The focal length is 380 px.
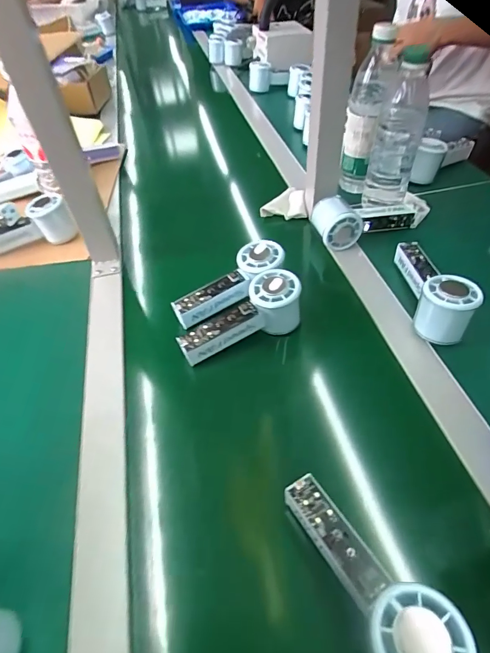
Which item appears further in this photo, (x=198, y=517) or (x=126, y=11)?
(x=126, y=11)

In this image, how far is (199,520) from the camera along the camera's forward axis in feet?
3.31

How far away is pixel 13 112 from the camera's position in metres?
0.49

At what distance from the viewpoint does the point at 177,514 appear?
3.343 ft

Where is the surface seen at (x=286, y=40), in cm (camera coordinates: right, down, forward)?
(10.4, -71.2, 95.3)

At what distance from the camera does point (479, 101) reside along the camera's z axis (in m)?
1.24

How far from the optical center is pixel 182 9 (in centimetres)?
151.3

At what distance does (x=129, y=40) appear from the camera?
2029 millimetres

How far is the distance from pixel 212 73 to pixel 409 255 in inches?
41.65

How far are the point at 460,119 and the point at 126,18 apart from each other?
174.9 cm

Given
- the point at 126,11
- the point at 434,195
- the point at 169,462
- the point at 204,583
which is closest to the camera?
the point at 434,195

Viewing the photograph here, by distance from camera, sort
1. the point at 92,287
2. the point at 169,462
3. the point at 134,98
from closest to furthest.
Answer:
the point at 92,287, the point at 169,462, the point at 134,98

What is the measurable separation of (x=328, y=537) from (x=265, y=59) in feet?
3.93

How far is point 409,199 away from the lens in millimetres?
609

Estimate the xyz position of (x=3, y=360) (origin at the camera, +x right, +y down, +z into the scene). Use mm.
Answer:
(-366, 52, 581)

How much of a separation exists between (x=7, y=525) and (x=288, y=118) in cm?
102.4

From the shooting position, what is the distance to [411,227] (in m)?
0.57

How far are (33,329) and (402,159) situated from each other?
0.59 metres

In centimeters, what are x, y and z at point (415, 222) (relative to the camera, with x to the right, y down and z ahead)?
(25.3, -15.5, 57.1)

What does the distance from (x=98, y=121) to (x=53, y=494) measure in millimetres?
769

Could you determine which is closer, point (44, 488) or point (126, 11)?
point (44, 488)

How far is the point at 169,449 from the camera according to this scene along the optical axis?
1.08 metres

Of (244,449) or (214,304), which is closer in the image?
(214,304)
